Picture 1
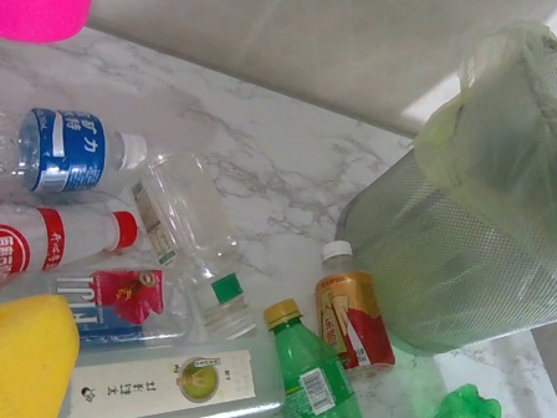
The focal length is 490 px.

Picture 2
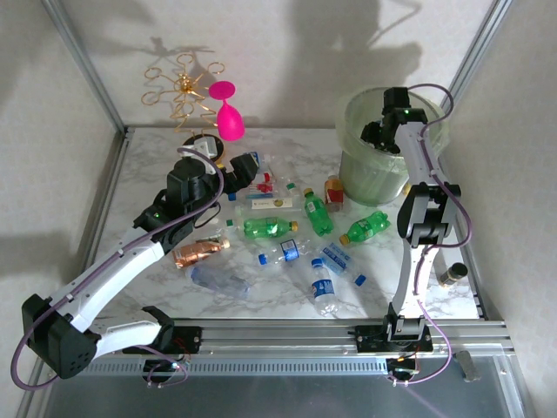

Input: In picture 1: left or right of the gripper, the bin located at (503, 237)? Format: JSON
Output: {"answer": "right"}
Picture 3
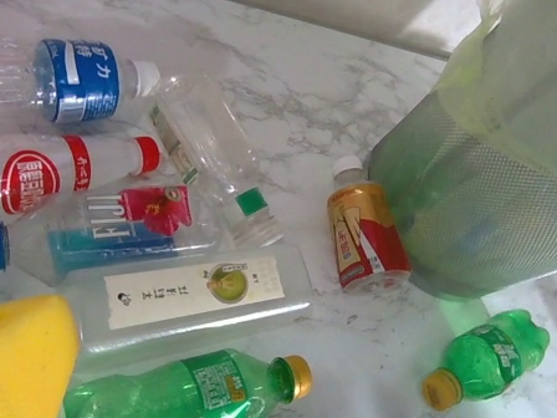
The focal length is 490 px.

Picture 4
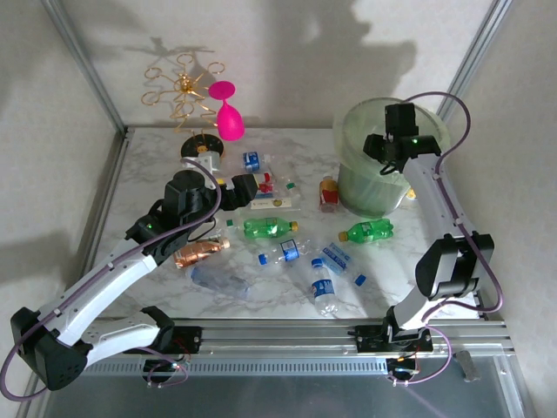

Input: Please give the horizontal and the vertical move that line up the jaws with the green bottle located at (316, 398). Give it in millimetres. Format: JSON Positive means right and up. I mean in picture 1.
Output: {"right_mm": -2, "up_mm": -266}
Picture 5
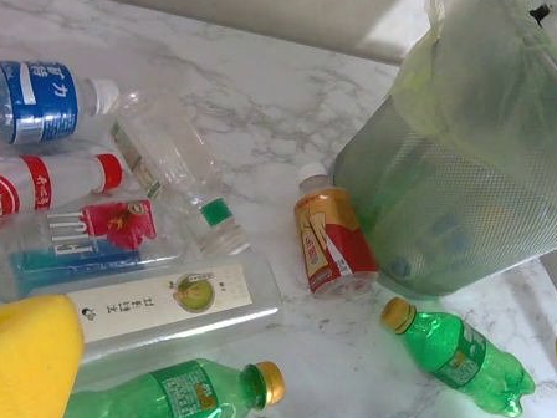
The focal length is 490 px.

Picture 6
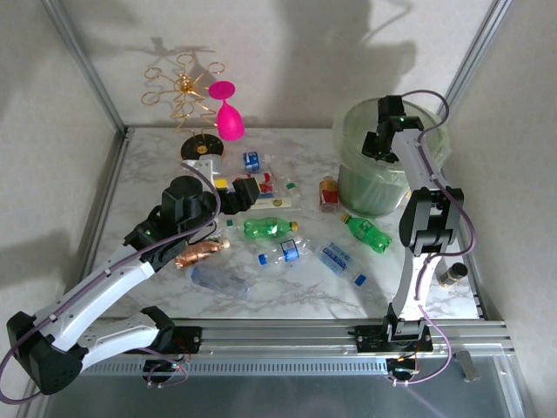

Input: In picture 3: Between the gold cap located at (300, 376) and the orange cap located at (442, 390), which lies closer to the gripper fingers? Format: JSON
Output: {"answer": "gold cap"}
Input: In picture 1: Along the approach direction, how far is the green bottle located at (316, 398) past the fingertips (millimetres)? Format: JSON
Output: {"answer_mm": 173}
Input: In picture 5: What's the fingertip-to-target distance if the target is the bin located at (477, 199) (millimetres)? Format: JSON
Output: {"answer_mm": 339}
